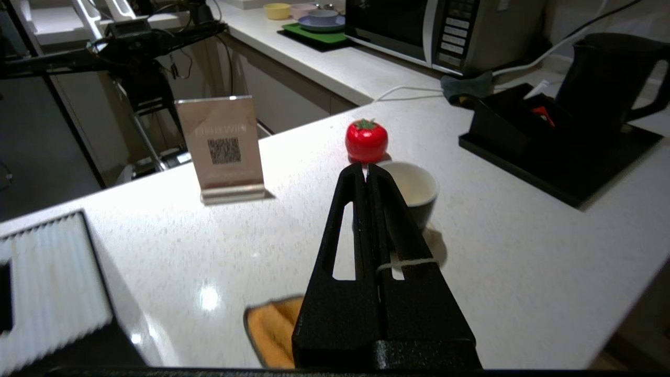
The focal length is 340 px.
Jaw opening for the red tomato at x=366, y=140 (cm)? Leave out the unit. 7.2
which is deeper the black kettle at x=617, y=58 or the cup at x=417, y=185 black kettle
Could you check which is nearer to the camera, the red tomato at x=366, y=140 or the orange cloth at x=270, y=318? orange cloth
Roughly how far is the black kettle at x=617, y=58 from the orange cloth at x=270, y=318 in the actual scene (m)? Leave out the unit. 0.699
